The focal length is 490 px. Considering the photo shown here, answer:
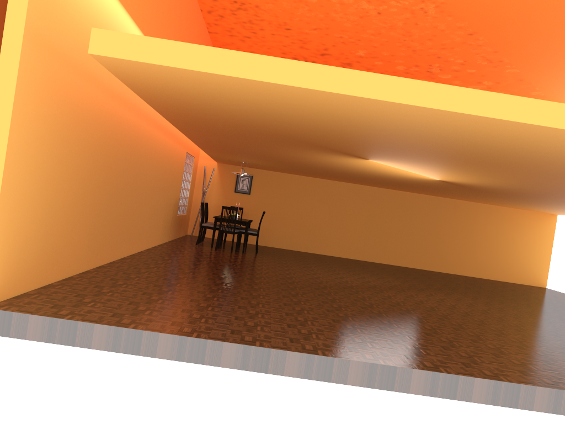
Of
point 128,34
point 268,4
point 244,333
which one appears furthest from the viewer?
point 268,4

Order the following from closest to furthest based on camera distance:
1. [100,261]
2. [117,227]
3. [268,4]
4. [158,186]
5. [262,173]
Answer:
1. [100,261]
2. [117,227]
3. [158,186]
4. [268,4]
5. [262,173]

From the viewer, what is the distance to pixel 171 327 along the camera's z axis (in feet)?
11.0

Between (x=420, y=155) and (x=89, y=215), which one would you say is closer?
(x=89, y=215)

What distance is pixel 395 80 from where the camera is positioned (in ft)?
10.5

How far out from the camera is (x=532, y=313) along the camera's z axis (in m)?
6.75

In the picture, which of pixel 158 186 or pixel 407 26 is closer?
pixel 158 186

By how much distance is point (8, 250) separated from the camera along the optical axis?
334 cm

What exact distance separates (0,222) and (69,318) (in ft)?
2.53

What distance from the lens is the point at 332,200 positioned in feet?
36.8

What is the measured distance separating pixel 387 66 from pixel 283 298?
6.96 m

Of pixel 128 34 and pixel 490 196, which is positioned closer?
pixel 128 34

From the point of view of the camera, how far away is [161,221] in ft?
26.8

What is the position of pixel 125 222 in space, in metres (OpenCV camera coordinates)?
(-1.94, 0.13, 6.05)

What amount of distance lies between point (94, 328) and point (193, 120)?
9.11ft

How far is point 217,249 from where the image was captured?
8827mm

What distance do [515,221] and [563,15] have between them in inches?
218

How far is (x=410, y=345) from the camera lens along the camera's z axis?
3.84 meters

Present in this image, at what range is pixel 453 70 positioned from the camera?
9.94m

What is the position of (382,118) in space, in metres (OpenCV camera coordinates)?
(0.76, -0.72, 3.76)

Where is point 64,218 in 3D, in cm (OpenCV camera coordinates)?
(-187, 5, 420)

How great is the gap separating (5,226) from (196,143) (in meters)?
4.61

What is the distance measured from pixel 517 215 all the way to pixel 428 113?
916cm
